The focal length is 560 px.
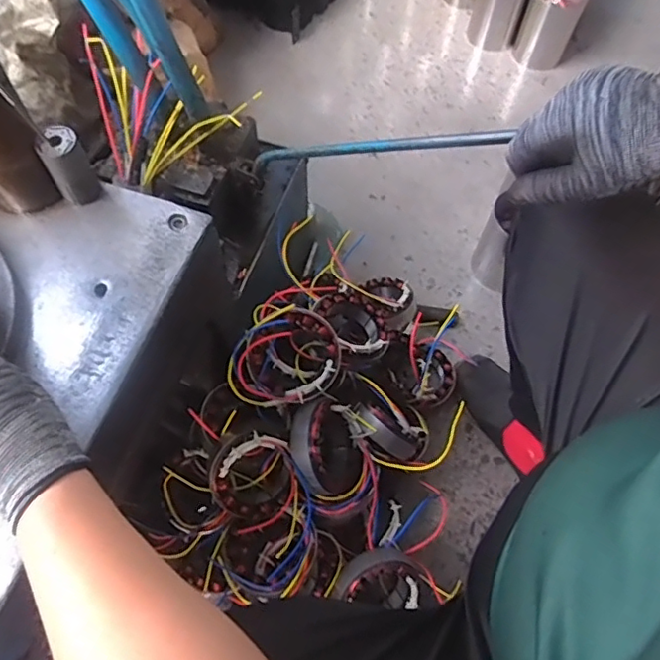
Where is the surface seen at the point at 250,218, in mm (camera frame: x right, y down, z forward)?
(-113, -158, 796)

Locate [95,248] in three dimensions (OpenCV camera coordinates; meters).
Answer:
(-0.231, -0.081, 0.554)

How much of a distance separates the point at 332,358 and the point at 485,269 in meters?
0.49

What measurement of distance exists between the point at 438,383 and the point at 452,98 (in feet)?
2.37

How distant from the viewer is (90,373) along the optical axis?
0.50m

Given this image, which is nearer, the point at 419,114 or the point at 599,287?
the point at 599,287

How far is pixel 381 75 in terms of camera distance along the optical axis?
4.371 feet

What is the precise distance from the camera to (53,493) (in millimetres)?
352

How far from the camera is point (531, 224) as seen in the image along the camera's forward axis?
1.786 ft

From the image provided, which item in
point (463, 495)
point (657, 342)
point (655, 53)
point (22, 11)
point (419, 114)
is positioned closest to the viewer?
point (657, 342)

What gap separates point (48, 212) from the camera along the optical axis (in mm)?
575

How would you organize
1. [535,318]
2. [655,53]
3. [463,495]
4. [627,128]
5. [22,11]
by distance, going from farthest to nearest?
[655,53] → [463,495] → [22,11] → [535,318] → [627,128]

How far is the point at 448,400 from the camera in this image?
91.8 cm

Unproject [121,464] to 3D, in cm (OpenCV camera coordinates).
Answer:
(-28.1, 18.1, 75.6)

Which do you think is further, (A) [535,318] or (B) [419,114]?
(B) [419,114]

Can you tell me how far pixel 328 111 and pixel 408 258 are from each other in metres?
0.41

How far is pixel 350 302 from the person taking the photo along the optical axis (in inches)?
31.92

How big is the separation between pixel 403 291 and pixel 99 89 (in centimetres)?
52.8

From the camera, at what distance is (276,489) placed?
27.58 inches

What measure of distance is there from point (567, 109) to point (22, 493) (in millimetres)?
453

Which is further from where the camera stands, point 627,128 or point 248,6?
point 248,6

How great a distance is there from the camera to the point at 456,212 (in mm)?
1139

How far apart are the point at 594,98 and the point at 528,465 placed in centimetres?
56.9
